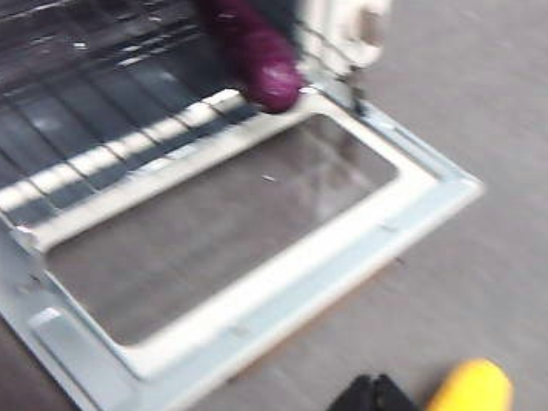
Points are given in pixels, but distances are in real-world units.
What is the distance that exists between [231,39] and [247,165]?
0.310ft

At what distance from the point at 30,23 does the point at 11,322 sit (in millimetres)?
279

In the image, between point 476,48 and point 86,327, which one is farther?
point 476,48

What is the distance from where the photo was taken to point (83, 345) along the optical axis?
1.197ft

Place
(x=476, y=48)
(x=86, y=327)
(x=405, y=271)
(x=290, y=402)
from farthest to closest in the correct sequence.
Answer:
(x=476, y=48) > (x=405, y=271) > (x=290, y=402) > (x=86, y=327)

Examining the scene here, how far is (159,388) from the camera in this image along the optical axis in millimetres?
348

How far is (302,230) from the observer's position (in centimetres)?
49.0

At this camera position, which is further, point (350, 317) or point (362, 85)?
point (362, 85)

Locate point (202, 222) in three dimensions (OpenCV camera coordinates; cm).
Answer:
(-4.8, 1.2, 48.8)

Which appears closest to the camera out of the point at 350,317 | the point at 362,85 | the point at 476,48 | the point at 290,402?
the point at 290,402

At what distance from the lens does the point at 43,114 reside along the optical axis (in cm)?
52.0

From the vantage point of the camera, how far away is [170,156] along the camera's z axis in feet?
1.59

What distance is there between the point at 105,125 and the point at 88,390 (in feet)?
0.74

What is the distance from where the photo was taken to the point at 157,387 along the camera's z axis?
1.143ft

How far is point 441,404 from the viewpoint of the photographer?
14.56 inches

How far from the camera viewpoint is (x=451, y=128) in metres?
0.58

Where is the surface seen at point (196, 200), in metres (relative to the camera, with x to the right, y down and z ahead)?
(-0.053, -0.003, 0.501)

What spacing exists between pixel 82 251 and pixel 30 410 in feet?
0.36

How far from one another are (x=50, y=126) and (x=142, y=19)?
137 mm

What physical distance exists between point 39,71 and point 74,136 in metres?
0.07

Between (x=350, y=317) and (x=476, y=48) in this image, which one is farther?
(x=476, y=48)

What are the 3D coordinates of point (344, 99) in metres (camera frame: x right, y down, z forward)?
(0.052, -0.079, 0.522)

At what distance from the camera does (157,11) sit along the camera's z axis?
0.60 metres
